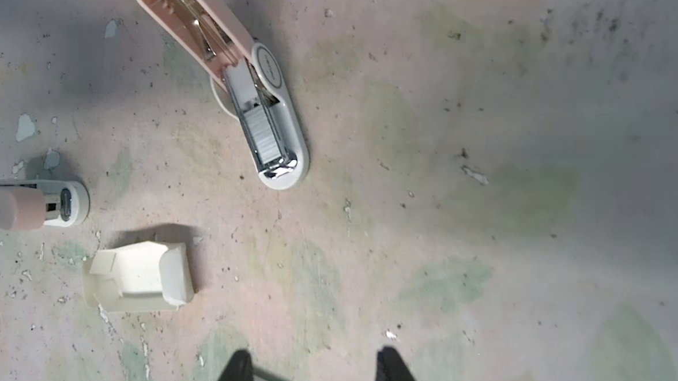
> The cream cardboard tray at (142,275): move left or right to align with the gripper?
right
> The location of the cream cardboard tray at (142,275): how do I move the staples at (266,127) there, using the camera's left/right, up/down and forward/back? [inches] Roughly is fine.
left 3, down 3, forward 2
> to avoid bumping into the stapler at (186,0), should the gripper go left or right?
right
